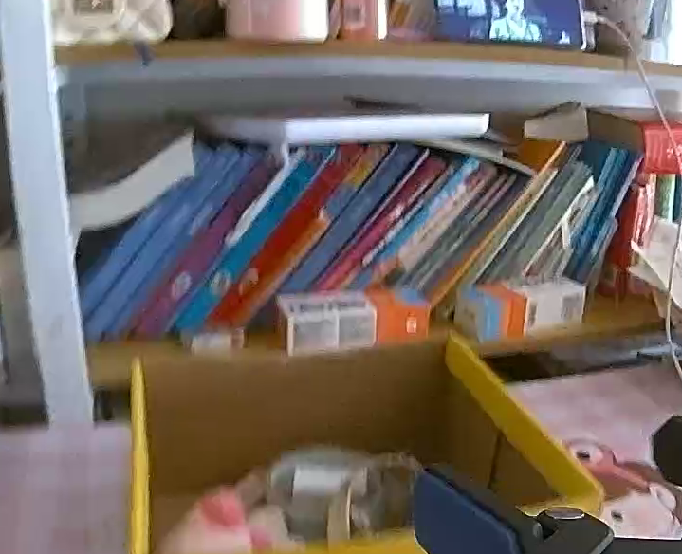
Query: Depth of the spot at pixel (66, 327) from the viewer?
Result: approx. 22.4 inches
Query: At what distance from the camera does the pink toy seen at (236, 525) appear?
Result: approx. 14.2 inches
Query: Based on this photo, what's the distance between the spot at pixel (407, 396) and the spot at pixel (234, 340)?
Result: approx. 8.5 inches
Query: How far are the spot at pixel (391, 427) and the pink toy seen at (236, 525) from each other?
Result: approx. 7.8 inches
